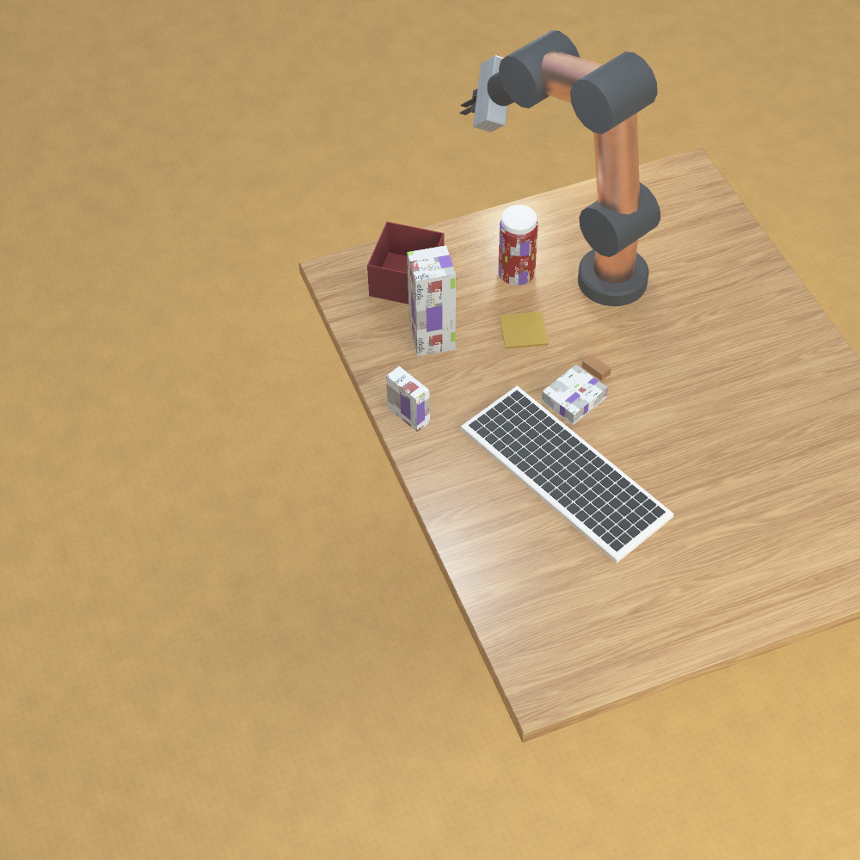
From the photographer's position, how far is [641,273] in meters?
2.764

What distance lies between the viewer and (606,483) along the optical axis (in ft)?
8.210

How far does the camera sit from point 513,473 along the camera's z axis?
252.9 cm

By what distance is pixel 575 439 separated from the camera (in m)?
2.558

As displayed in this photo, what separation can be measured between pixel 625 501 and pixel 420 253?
0.532 m

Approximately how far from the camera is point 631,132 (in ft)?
8.265

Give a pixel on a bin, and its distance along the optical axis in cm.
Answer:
(395, 260), 283.5 cm

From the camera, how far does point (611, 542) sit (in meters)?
2.436

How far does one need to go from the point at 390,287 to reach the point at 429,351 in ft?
0.481

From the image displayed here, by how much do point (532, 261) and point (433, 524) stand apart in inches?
21.95

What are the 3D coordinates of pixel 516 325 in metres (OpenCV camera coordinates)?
(0.152, -0.183, 2.731)

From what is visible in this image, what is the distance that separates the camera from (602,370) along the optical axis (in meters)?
2.651

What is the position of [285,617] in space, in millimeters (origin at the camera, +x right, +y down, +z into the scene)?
(-286, 371, 3078)

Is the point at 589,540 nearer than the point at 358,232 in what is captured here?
Yes

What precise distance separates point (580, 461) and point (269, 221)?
1.493 m

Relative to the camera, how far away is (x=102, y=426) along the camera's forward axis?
11.089 feet

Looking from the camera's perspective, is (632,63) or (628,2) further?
(628,2)

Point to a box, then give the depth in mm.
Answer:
[574,394], 2603 mm

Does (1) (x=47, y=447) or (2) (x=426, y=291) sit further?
(1) (x=47, y=447)
